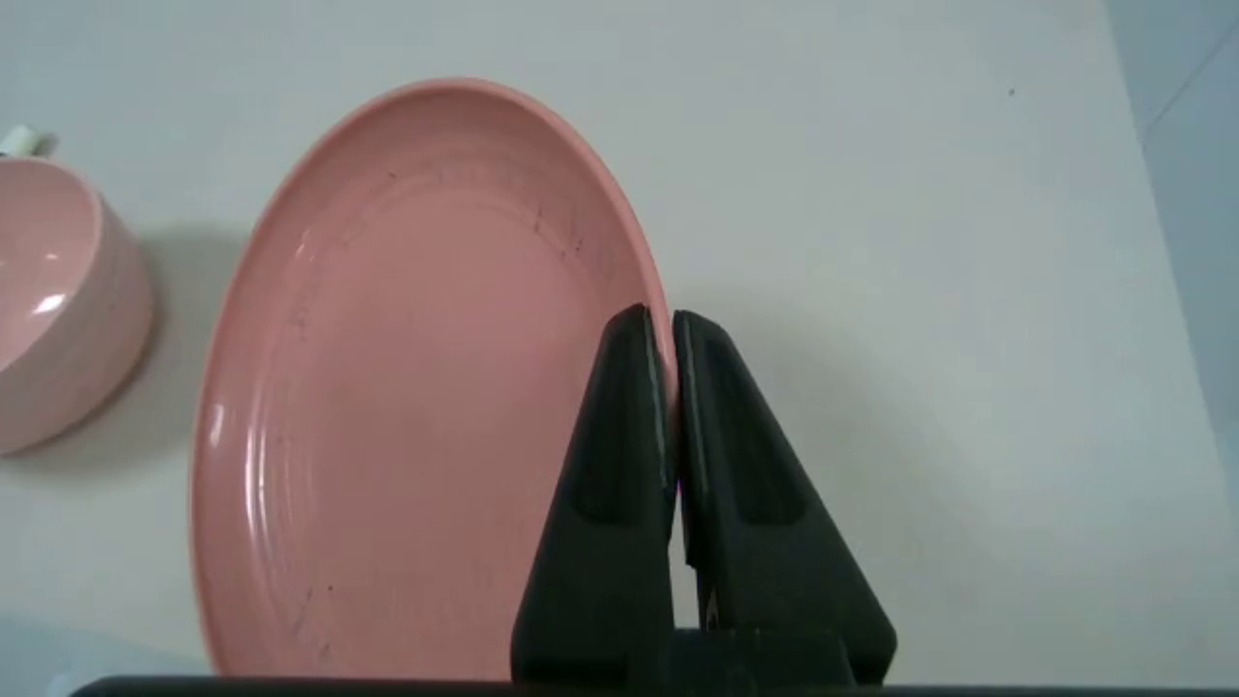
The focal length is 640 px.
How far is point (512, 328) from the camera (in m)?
0.162
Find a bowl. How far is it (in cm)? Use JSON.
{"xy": [62, 370], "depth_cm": 26.1}
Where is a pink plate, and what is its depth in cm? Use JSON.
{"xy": [446, 264], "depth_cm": 17.3}
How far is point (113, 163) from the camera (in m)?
0.424
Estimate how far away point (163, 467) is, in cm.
30.5
